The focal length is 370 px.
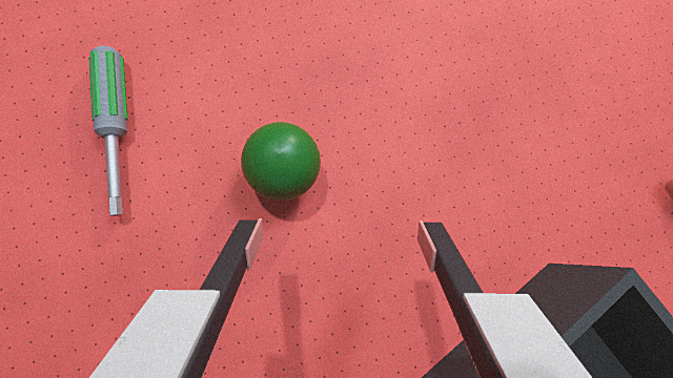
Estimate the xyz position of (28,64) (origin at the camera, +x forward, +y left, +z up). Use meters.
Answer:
(0.218, 0.181, 0.073)

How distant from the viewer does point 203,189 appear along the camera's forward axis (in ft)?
0.710

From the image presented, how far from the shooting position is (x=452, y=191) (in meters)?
0.232

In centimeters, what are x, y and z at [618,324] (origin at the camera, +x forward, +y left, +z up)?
(20.0, -15.2, -7.4)

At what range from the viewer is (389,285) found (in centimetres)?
21.8

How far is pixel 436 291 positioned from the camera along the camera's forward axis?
0.724ft

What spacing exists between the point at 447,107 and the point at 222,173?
148 mm

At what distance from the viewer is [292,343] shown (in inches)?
8.18

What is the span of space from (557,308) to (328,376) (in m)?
0.125

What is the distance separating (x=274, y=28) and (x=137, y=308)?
0.185 metres

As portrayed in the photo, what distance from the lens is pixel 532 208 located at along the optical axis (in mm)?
235

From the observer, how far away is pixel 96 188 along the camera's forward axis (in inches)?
8.29

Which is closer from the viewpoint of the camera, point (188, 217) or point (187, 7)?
point (188, 217)

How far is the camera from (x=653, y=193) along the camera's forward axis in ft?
0.806
